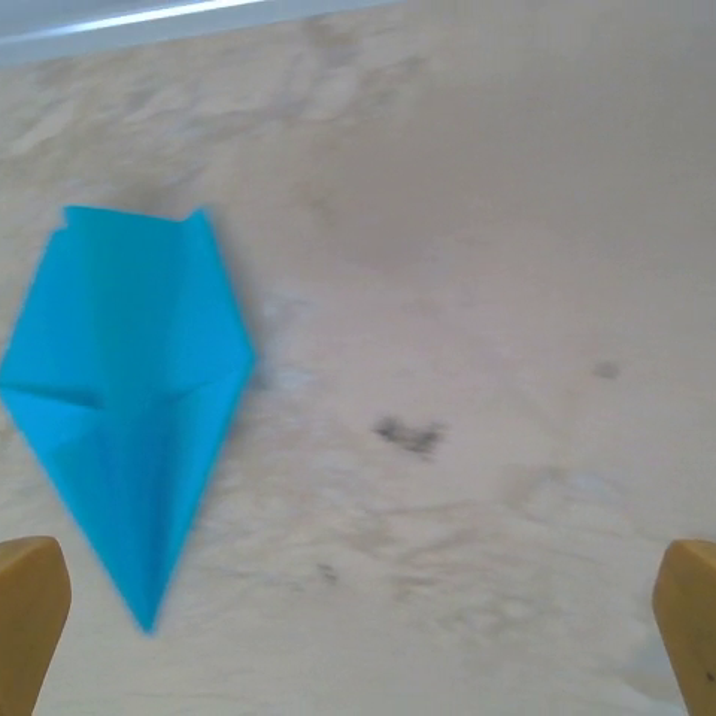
Tell me whether the blue paper at pixel (126, 369) is left or right of the end effector.
left
How much more must the gripper move forward for its fingers to be level with the blue paper at pixel (126, 369)? No need to be exact.
around 18cm
